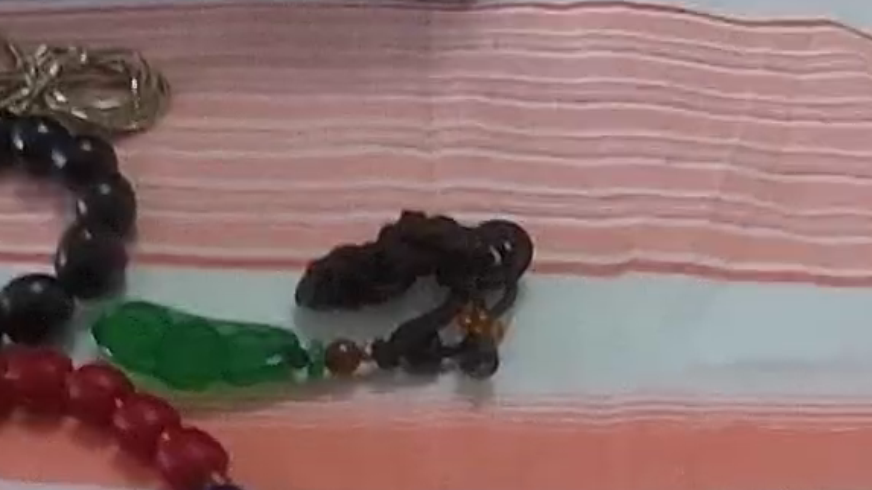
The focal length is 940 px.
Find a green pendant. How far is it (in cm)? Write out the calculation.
Pixel: (171, 349)
Edges: (92, 333), (306, 373)
Size in the image = sqrt((306 - 92)^2 + (373 - 333)^2) = 218 px
Physical size: about 3.5 cm
Distance from the camera = focal length * physical size / size in the image = 940 * 3.5 / 218 = 15.1 cm
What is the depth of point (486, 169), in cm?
17.3
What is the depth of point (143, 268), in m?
0.160
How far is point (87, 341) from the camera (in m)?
0.150
